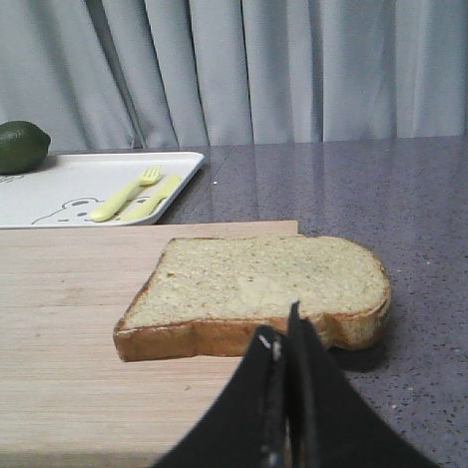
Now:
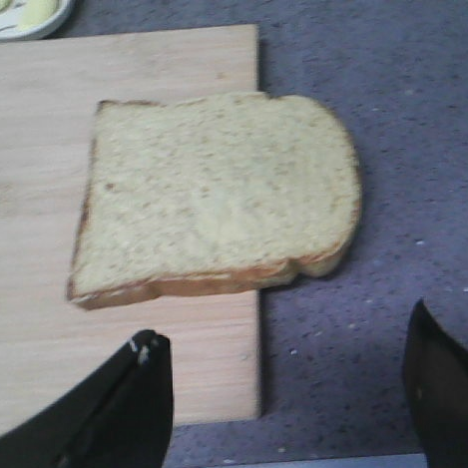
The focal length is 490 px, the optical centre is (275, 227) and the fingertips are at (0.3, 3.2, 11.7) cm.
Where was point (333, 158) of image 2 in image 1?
[363, 266]
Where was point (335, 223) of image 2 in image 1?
[367, 298]
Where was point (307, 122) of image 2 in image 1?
[340, 248]
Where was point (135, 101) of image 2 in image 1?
[200, 237]
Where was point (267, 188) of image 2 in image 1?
[305, 278]
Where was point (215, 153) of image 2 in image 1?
[261, 261]
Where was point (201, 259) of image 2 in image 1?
[242, 312]
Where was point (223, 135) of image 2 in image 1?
[268, 252]
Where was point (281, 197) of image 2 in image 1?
[317, 283]
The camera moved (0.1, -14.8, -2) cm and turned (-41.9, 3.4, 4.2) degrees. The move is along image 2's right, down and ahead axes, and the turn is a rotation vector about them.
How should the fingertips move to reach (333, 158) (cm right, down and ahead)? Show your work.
Same point in image 1: (363, 266)
Lens distortion: small
Without the rotation = (363, 266) rotated by (41.9, -3.4, -4.2) degrees = (338, -153)
Shift in y = -153 - 158 = -311 px
Pixels from centre = -153 - 227 = -380 px
Depth = (focal length * move down - pixels from centre * move ahead) / shift = (490 * (-14.8) - (-380) * (-2)) / (-311) = (-7252 - 760) / (-311) = -8012 / (-311) = 25.8 cm
Right of the camera = (x - centre x) * depth / focal length = (333 - 275) * 25.8 / 490 = 3.1 cm
Down from the camera = (y - centre y) * depth / focal length = (158 - 227) * 25.8 / 490 = -3.6 cm
From the fingertips = (right, down, depth) - fingertips = (3.1, -3.6, 25.8) - (0.3, 3.2, 11.7) = (2.8, -6.8, 14.1) cm
Would the fingertips close on that exact spot? no
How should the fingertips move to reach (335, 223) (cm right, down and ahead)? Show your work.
Same point in image 1: (367, 298)
Lens distortion: small
Without the rotation = (367, 298) rotated by (41.9, -3.4, -4.2) degrees = (341, -106)
Shift in y = -106 - 223 = -329 px
Pixels from centre = -106 - 227 = -333 px
Depth = (focal length * move down - pixels from centre * move ahead) / shift = (490 * (-14.8) - (-333) * (-2)) / (-329) = (-7252 - 666) / (-329) = -7918 / (-329) = 24.1 cm
Right of the camera = (x - centre x) * depth / focal length = (335 - 275) * 24.1 / 490 = 3.0 cm
Down from the camera = (y - centre y) * depth / focal length = (223 - 227) * 24.1 / 490 = -0.2 cm
From the fingertips = (right, down, depth) - fingertips = (3.0, -0.2, 24.1) - (0.3, 3.2, 11.7) = (2.7, -3.4, 12.4) cm
Would the fingertips close on that exact spot? no
